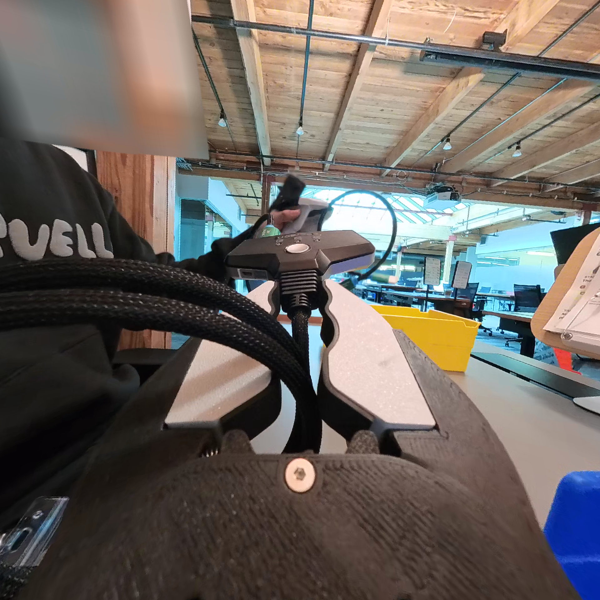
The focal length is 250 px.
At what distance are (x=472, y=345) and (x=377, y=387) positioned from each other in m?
0.52

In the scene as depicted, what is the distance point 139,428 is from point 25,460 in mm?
267

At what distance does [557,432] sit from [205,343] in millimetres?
432

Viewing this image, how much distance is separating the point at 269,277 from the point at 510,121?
5.39 meters

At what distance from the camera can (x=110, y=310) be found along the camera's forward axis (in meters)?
0.06

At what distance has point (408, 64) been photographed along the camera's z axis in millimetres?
2944

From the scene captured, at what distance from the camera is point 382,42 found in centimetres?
221.5

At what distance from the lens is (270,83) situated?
132.84 inches

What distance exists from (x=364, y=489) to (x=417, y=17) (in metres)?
3.81

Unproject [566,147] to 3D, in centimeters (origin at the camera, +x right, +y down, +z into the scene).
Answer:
(430.9, -246.2, 407.6)

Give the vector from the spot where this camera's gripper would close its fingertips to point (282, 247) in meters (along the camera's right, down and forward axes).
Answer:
(-0.011, -0.026, 0.021)

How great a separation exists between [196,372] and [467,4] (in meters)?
3.83

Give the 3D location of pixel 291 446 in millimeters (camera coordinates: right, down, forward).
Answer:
(-3, 56, 96)

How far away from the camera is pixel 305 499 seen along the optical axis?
0.05 m

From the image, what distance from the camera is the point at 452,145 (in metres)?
4.52

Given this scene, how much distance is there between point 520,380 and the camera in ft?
1.56

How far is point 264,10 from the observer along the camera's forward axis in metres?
2.46

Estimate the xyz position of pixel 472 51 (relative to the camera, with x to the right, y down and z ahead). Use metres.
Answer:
(1.567, -2.264, 2.293)

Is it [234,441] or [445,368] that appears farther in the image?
[445,368]

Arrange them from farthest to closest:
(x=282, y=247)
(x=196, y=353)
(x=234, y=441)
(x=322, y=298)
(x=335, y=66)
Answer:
(x=335, y=66) → (x=282, y=247) → (x=322, y=298) → (x=196, y=353) → (x=234, y=441)

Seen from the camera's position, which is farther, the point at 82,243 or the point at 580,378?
the point at 580,378

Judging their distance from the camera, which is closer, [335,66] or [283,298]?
[283,298]

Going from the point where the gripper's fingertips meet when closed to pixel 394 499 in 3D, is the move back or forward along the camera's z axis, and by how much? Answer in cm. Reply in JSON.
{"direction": "back", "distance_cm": 9.8}

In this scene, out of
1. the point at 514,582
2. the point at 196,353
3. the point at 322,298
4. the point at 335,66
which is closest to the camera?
the point at 514,582

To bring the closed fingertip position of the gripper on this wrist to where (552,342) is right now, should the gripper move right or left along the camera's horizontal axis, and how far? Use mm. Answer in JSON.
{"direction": "right", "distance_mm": 399}

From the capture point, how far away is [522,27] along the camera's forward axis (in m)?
2.19

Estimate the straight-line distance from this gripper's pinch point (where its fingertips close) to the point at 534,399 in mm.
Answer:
471
